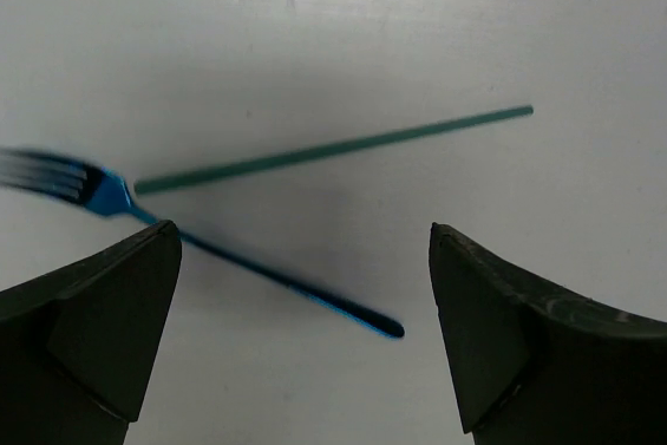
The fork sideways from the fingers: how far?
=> 114 mm to the left.
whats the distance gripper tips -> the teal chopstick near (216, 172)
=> Roughly 84 mm.
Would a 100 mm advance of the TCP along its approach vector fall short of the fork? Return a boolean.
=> False
